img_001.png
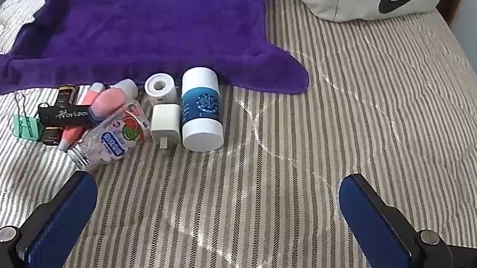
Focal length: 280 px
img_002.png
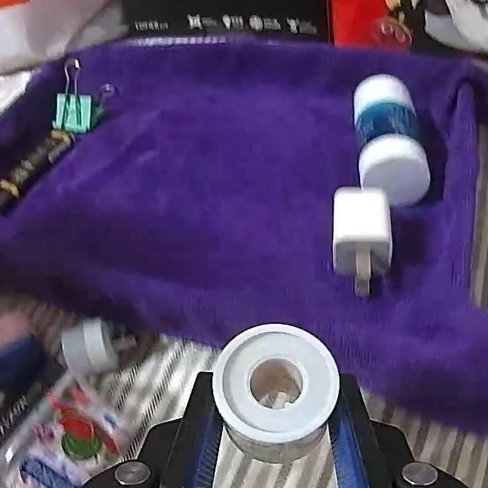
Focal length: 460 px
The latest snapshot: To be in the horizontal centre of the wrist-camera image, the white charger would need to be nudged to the left.
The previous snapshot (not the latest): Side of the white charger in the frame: left.
